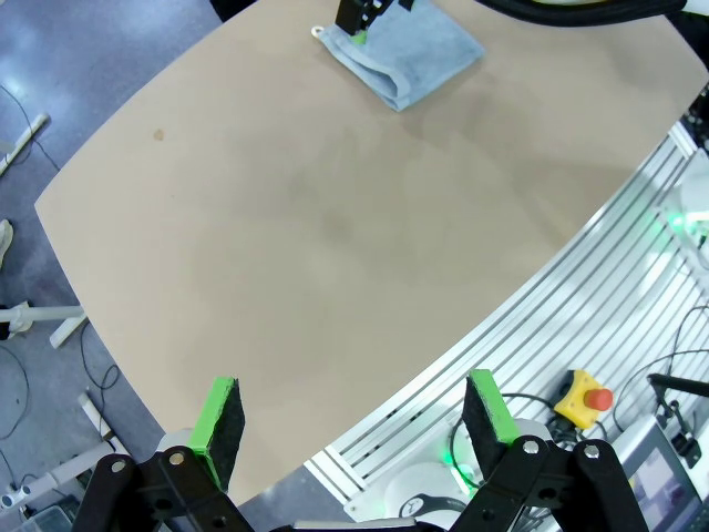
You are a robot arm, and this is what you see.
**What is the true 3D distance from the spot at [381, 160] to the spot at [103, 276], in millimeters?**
436 millimeters

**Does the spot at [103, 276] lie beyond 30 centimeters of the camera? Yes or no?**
yes

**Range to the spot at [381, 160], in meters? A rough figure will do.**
0.52 meters

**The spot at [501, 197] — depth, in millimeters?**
510 millimeters

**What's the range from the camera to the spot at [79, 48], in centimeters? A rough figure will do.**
150 centimeters

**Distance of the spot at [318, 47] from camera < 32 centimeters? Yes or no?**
no

